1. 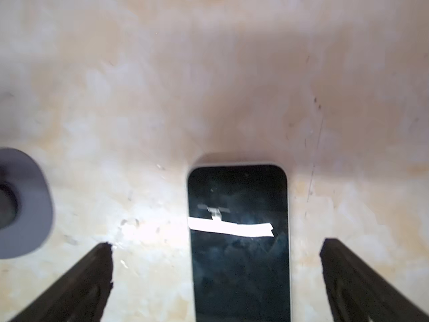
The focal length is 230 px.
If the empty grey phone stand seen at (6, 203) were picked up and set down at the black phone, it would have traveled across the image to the right.
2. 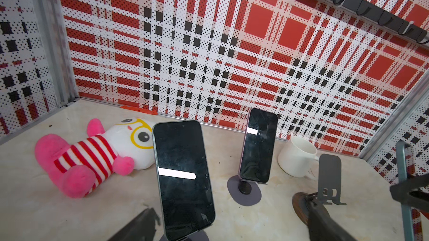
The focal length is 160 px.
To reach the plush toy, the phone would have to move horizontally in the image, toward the left.
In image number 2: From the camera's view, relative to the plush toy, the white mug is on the right.
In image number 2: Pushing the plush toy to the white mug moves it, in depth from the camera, farther
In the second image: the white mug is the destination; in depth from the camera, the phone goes farther
